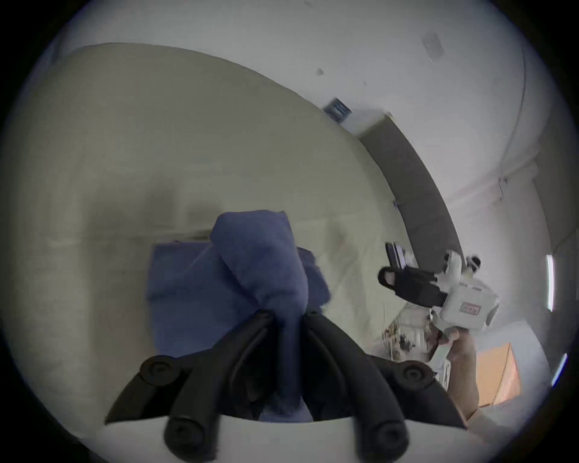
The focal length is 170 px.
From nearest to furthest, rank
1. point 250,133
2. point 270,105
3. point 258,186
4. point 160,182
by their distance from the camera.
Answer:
point 160,182 < point 258,186 < point 250,133 < point 270,105

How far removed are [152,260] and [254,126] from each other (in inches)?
14.23

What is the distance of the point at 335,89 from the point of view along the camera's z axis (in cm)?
78.1

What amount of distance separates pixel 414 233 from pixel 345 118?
900 millimetres

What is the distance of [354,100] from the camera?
86.3 cm

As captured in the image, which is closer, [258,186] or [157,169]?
[157,169]

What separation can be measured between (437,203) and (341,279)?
819 mm

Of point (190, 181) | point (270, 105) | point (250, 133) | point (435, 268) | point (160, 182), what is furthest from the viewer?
point (435, 268)

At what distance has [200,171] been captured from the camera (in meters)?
0.23

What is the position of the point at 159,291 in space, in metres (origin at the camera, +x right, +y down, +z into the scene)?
(-0.138, 0.063, 0.140)

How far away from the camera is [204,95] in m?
0.29

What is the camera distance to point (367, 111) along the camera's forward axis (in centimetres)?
95.9

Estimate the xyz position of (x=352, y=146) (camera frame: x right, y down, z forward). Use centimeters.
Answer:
(35.7, -48.9, 85.1)

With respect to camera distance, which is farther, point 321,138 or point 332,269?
point 321,138

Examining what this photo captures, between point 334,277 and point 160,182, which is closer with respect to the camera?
point 160,182

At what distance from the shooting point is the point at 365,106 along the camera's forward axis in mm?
910

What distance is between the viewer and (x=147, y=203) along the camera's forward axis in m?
0.16

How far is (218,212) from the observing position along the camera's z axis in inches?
8.83

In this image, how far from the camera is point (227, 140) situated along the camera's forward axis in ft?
0.93

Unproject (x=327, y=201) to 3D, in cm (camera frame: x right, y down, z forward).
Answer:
(9.5, -7.8, 42.1)

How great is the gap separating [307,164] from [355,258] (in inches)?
10.96

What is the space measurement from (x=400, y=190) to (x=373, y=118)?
622mm

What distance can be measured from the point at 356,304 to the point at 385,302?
0.614 ft
